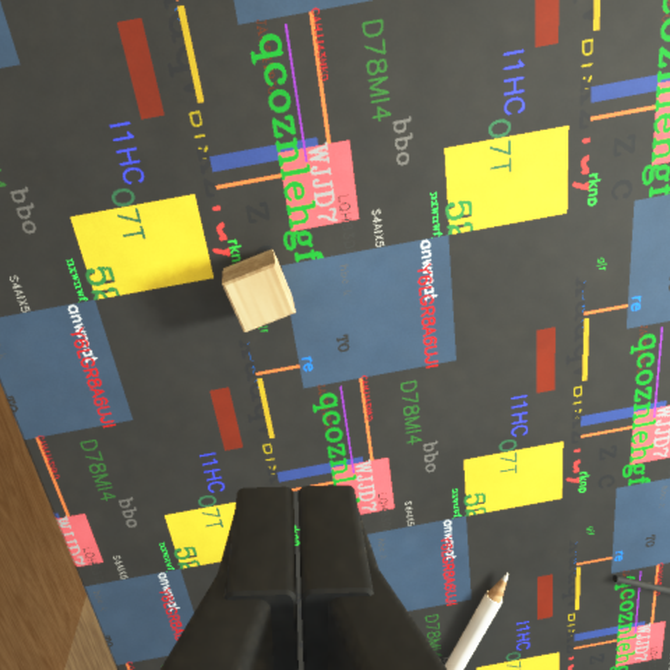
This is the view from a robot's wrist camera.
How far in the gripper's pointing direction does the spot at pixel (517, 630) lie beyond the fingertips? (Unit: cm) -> About 19.5 cm.
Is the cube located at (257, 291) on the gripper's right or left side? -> Left.
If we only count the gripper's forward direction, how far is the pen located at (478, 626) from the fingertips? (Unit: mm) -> About 183 mm.
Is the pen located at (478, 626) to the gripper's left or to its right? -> Right.
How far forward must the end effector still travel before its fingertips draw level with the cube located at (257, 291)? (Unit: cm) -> About 14.9 cm.
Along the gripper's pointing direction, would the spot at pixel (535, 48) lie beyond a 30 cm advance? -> Nope.
